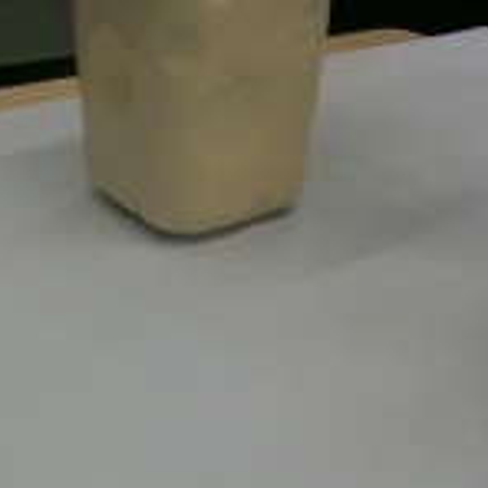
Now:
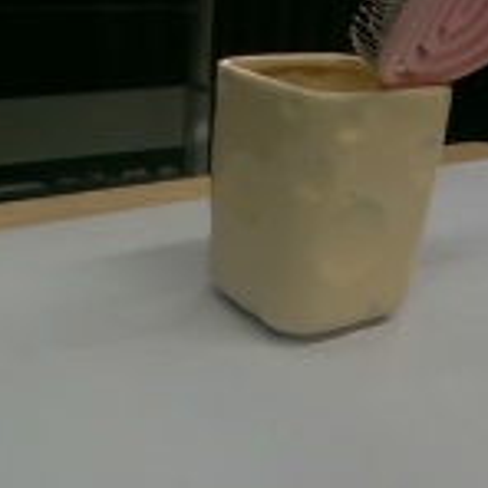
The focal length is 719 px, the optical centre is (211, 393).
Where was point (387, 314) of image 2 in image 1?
[282, 208]
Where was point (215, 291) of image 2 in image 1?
[97, 193]
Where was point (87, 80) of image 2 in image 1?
out of view
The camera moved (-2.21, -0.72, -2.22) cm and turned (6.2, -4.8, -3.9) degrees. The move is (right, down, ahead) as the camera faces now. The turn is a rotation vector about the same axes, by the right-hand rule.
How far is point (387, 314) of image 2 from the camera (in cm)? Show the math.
Same point in image 1: (282, 208)
Lens distortion: small
Without the rotation = (282, 208) rotated by (-6.2, 4.8, 3.9) degrees = (351, 294)
Shift in x = 351 - 387 = -36 px
Pixels from centre = 351 - 211 = 140 px
Depth = (focal length * move right - pixels from centre * move ahead) / shift = (719 * (-2.21) - 140 * (-2.22)) / (-36) = (-1588.99 - (-310.8)) / (-36) = -1278.19 / (-36) = 35.5 cm
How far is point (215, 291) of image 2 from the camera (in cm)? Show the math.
Same point in image 1: (97, 193)
Lens distortion: small
Without the rotation = (97, 193) rotated by (-6.2, 4.8, 3.9) degrees = (171, 271)
Shift in x = 171 - 215 = -44 px
Pixels from centre = 171 - 211 = -40 px
Depth = (focal length * move right - pixels from centre * move ahead) / shift = (719 * (-2.21) - (-40) * (-2.22)) / (-44) = (-1588.99 - 88.8) / (-44) = -1677.79 / (-44) = 38.1 cm
